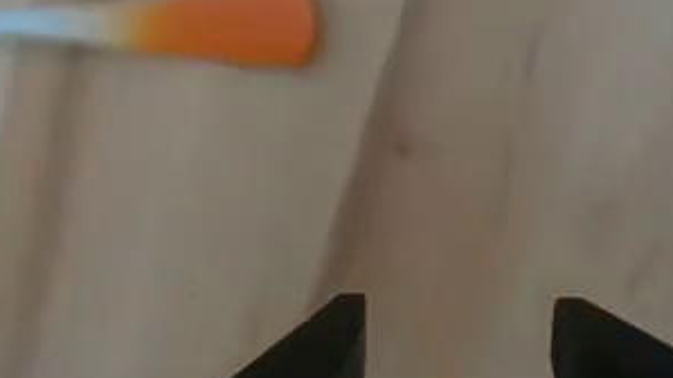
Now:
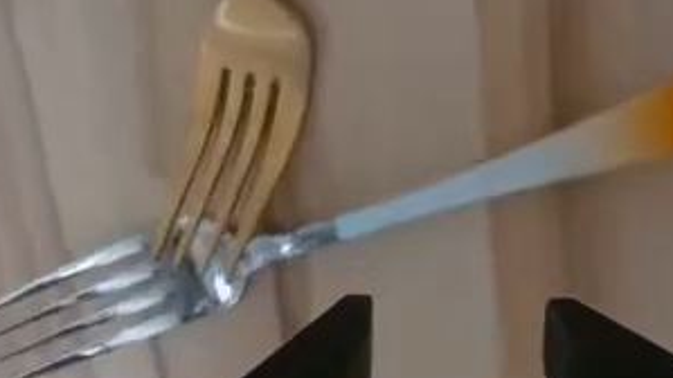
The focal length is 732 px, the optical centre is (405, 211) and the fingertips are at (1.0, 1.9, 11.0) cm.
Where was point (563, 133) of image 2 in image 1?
[84, 7]
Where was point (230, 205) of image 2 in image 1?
out of view
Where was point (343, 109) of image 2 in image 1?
out of view
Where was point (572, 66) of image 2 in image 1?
out of view
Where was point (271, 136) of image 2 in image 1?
out of view
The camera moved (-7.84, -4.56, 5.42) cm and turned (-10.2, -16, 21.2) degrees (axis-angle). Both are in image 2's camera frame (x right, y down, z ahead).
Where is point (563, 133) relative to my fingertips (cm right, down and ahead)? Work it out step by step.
In image 1: (84, 7)
Lens distortion: small
Without the rotation = (84, 7) rotated by (10.2, 16, -21.2) degrees = (221, -22)
Parallax in x = 221 − 563 = -342 px
Pixels from centre = 221 − 405 = -184 px
Depth = (focal length × move right − pixels from centre × move ahead) / parallax = (732 × (-7.84) − (-184) × 5.42) / (-342) = (-5738.88 − (-997.28)) / (-342) = -4741.6 / (-342) = 13.9 cm
Right of the camera = (x − centre x) × depth / focal length = (563 − 405) × 13.9 / 732 = 3.0 cm
Down from the camera = (y − centre y) × depth / focal length = (133 − 211) × 13.9 / 732 = -1.5 cm
From the fingertips = (right, down, depth) − fingertips = (3.0, -1.5, 13.9) − (1.0, 1.9, 11.0) = (2.0, -3.4, 2.9) cm
Is that point where the fingertips would close? no
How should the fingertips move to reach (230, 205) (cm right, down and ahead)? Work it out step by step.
In image 1: out of view, so can't triangulate
Depth ≈ 16.4 cm
Right of the camera = (x − centre x) × depth / focal length = (230 − 405) × 16.4 / 732 = -3.9 cm
Down from the camera = (y − centre y) × depth / focal length = (205 − 211) × 16.4 / 732 = -0.1 cm
From the fingertips = (right, down, depth) − fingertips = (-3.9, -0.1, 16.4) − (1.0, 1.9, 11.0) = (-4.9, -2.0, 5.4) cm
Is that point where the fingertips would close? no
